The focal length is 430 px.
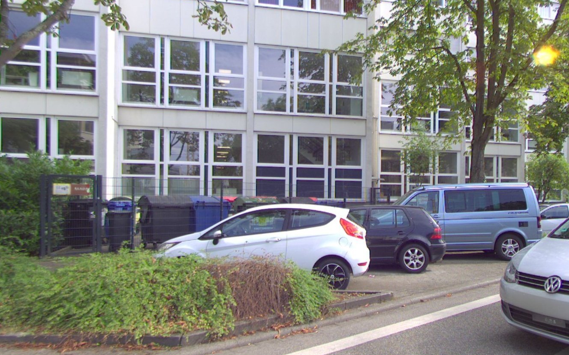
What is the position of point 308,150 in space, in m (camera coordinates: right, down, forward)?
(1.23, -1.30, 21.39)

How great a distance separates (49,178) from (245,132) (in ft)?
31.2

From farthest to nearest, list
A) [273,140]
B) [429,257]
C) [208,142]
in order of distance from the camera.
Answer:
1. [273,140]
2. [208,142]
3. [429,257]

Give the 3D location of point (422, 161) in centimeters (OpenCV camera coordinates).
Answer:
(683, -75, 2064)

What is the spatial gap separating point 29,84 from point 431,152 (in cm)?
1701

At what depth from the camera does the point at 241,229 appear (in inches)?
336

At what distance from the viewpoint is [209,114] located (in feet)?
60.2

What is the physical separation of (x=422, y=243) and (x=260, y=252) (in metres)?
3.71

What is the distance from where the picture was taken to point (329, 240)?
272 inches

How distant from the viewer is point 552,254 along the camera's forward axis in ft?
13.8

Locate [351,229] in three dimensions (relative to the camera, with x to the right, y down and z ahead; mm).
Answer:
(1115, 833, 6937)

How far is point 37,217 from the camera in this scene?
10.2 meters

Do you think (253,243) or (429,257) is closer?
(253,243)

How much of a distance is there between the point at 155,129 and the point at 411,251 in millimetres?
12725

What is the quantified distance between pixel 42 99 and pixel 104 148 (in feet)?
8.51

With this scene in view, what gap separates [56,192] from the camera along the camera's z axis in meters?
10.2

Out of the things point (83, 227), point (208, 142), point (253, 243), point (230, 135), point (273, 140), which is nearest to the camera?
point (253, 243)

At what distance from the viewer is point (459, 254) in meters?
11.6

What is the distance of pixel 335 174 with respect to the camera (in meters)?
19.3

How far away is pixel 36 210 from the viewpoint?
34.1 ft

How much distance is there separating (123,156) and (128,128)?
5.09ft

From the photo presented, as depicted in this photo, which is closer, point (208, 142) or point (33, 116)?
point (33, 116)

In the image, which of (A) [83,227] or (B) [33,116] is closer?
(A) [83,227]
